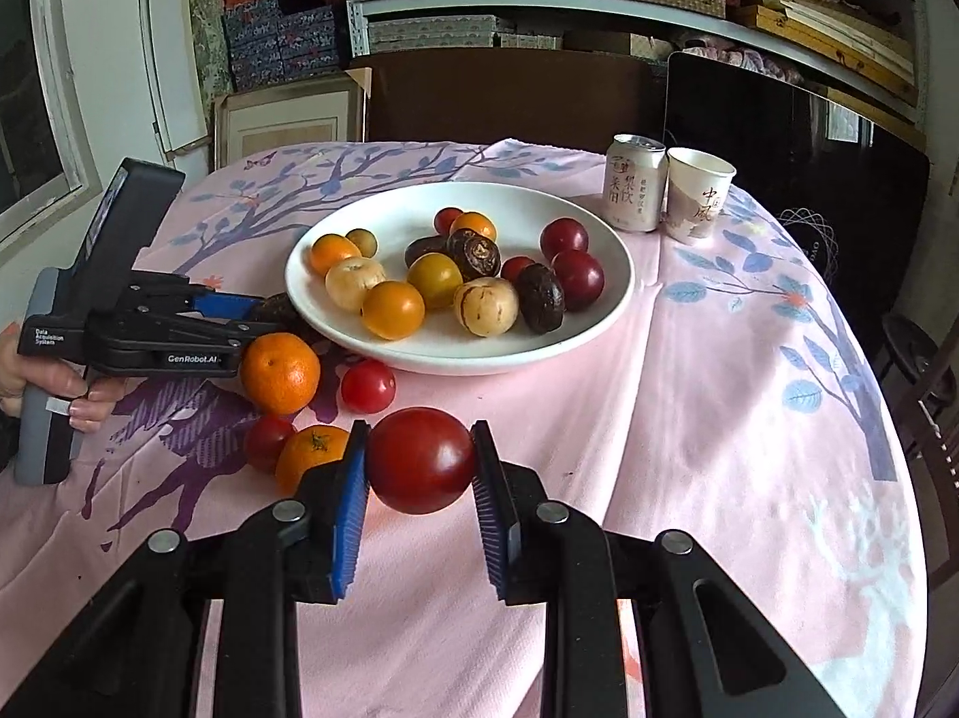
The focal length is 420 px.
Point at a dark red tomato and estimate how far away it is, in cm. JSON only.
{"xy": [420, 459], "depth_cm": 10.1}
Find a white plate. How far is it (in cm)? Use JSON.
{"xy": [614, 286], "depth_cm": 26.4}
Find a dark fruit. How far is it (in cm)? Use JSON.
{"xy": [277, 310], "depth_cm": 27.8}
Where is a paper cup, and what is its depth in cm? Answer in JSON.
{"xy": [697, 194], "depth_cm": 31.1}
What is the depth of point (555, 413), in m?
0.219
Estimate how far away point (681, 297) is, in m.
0.283
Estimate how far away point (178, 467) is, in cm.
20.6
